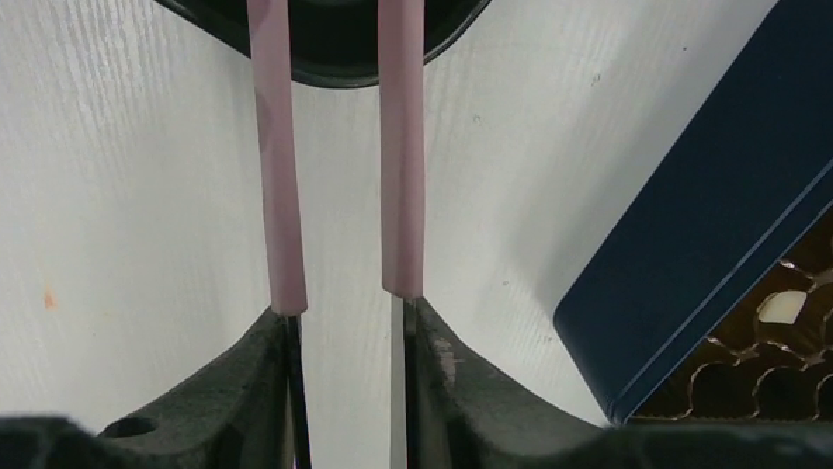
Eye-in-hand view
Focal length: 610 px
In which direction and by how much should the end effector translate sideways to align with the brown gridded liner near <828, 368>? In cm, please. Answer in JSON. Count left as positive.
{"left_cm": -22.6}
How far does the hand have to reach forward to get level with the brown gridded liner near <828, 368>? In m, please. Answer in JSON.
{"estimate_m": 0.047}
